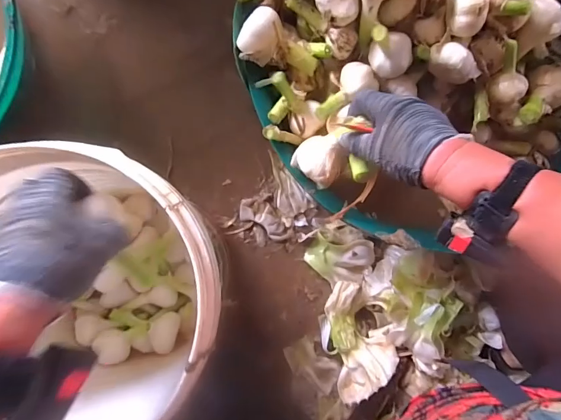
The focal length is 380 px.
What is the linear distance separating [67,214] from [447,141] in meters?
0.317

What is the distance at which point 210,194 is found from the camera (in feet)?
2.099

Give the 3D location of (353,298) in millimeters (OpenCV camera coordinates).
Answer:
(122, 144, 623)

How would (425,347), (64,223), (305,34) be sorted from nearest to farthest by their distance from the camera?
(64,223)
(305,34)
(425,347)

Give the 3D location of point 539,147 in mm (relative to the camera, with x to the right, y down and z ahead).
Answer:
(359, -85, 485)

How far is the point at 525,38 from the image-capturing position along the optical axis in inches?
16.82

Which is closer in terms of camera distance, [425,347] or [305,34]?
[305,34]

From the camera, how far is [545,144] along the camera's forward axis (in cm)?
48.2

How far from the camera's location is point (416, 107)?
34.3 centimetres

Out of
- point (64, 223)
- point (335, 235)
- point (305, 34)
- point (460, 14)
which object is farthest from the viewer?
point (335, 235)

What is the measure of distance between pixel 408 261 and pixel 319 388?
24.6 cm

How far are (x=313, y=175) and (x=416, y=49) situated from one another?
7.43 inches

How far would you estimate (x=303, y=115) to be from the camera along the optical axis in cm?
46.3

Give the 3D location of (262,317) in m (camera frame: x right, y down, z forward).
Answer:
(-0.025, 0.171, 0.628)

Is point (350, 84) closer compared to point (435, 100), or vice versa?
point (350, 84)

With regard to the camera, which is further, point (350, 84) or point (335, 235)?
point (335, 235)

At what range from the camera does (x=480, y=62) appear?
409 mm

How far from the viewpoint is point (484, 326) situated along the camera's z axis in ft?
1.841

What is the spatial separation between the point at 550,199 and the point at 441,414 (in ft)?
0.726

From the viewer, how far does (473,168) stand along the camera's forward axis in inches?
11.88

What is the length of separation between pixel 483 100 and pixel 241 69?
11.61 inches

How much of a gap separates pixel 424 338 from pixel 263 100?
40.7 cm

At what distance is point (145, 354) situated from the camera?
23.02 inches
